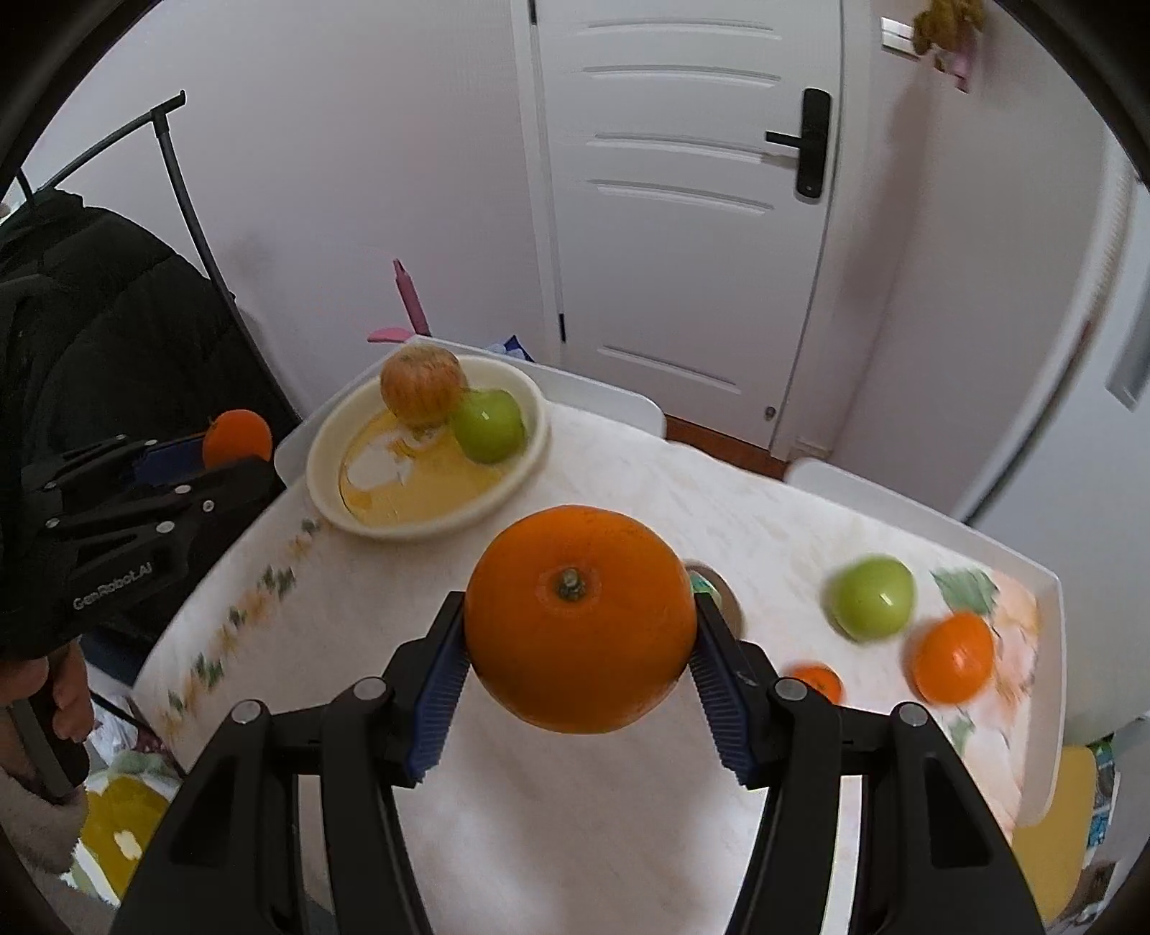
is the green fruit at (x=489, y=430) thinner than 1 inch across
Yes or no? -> No
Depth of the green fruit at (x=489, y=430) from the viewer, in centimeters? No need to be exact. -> Approximately 31 centimeters.
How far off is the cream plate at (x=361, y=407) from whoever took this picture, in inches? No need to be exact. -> Estimated at 14 inches.
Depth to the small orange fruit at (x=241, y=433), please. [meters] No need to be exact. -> 0.15 meters from the camera.
